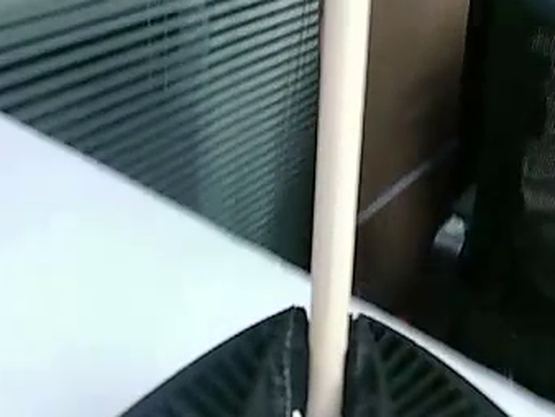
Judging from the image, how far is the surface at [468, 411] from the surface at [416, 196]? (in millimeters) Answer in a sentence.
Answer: My estimate is 1327 millimeters.
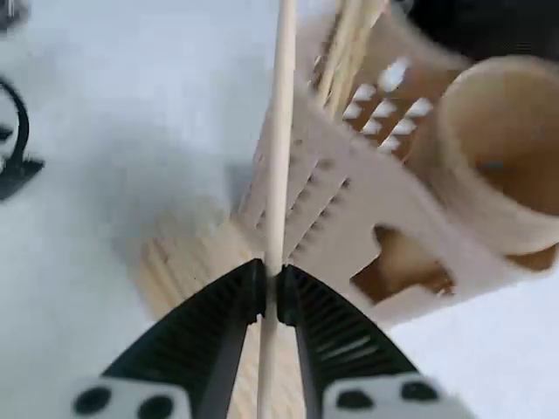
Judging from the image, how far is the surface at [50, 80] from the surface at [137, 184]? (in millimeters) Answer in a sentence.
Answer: My estimate is 112 millimeters.
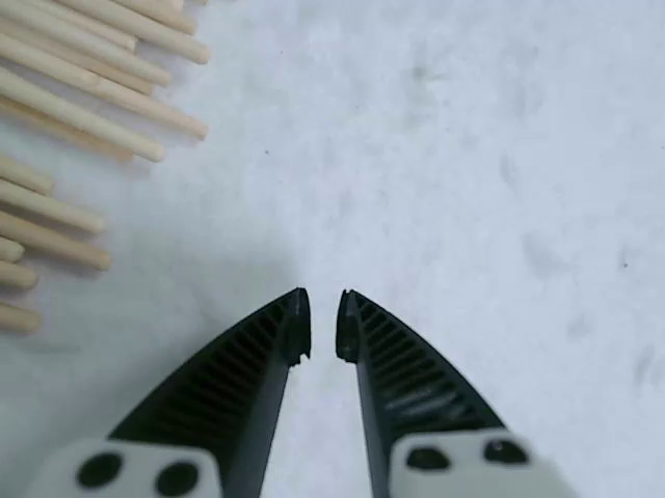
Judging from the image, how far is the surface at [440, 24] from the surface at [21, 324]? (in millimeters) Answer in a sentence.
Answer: My estimate is 176 millimeters.
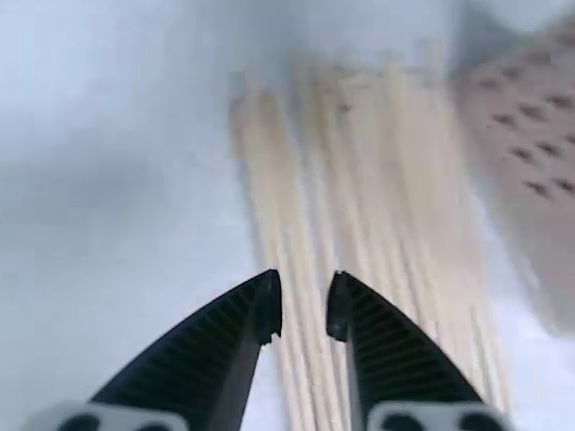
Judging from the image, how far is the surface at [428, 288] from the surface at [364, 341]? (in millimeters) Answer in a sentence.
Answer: My estimate is 132 millimeters.
